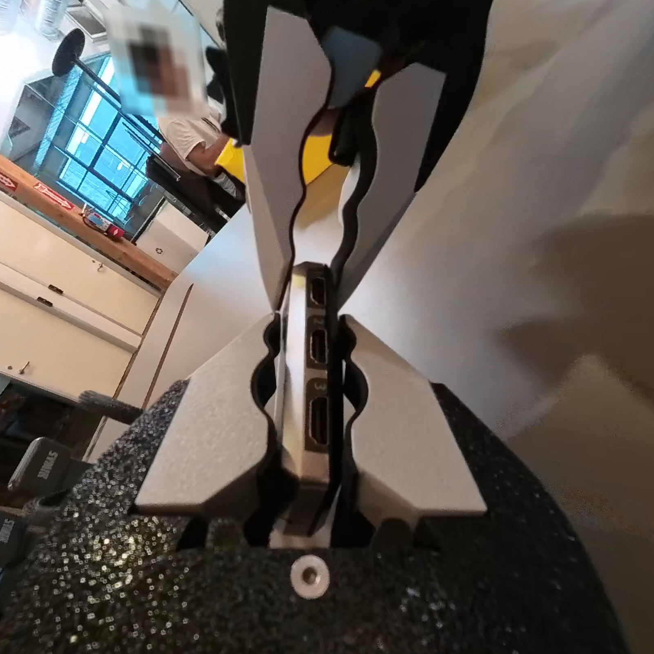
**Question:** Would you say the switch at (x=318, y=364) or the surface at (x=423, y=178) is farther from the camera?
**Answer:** surface at (x=423, y=178)

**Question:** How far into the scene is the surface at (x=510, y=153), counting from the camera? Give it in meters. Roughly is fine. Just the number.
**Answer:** 0.22

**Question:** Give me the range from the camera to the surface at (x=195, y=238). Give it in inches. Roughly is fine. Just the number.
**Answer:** 178

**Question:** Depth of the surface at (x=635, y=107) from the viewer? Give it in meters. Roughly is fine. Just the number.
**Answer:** 0.17

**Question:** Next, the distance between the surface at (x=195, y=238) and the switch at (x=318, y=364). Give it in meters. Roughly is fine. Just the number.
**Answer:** 4.93

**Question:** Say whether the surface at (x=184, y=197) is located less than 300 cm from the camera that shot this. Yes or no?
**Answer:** yes

